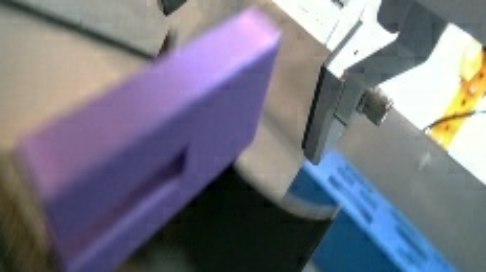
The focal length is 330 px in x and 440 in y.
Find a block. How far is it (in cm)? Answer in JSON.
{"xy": [109, 172], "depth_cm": 9.6}
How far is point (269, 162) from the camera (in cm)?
43.5
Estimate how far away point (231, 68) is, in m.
0.12
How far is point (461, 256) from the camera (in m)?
0.47
